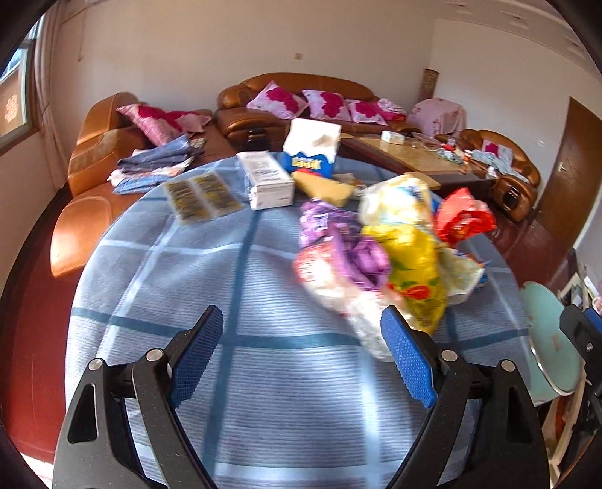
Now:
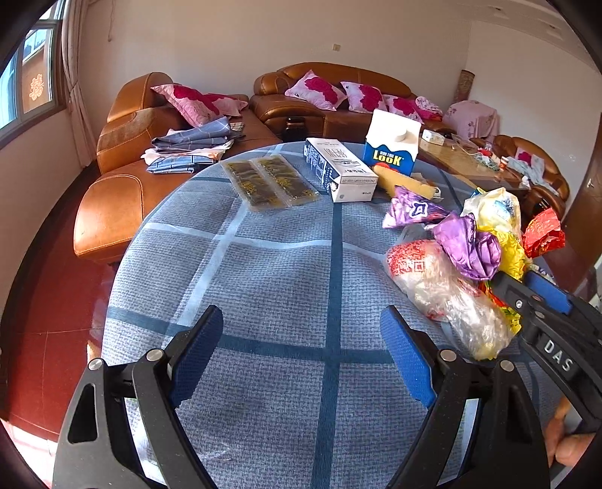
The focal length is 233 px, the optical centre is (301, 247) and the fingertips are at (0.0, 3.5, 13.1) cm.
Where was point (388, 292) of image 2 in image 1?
[284, 285]
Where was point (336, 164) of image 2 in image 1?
[256, 175]
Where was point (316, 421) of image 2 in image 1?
[211, 394]
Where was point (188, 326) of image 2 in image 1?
[123, 317]
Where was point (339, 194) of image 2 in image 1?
[258, 202]
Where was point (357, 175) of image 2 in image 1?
[272, 183]
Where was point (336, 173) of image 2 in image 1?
[254, 183]
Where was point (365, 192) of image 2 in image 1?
[283, 197]
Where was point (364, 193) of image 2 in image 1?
[281, 198]
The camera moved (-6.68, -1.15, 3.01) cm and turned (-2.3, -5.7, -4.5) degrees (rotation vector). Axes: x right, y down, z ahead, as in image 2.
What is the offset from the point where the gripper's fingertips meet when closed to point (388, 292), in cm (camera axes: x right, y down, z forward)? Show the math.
Match in image 1: (284, 285)
Lens distortion: too large to triangulate
Depth by eye ~ 18.1 cm
Right of the camera ~ 7.2 cm
Down from the camera ~ 3.7 cm
Offset = (right, down, depth) - fingertips = (7.2, 3.7, 18.1) - (0.0, 3.5, 13.1) = (7.2, 0.2, 5.0) cm
Between the fingers? no
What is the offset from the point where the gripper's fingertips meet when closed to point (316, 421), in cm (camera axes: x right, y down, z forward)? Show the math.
Match in image 1: (211, 394)
Lens distortion: too large to triangulate
Depth by eye ~ 11.1 cm
Right of the camera ~ 0.9 cm
Down from the camera ~ 10.5 cm
Offset = (right, down, depth) - fingertips = (0.9, 10.5, 11.1) - (0.0, 3.5, 13.1) = (0.9, 7.0, -2.0) cm
Between the fingers? no
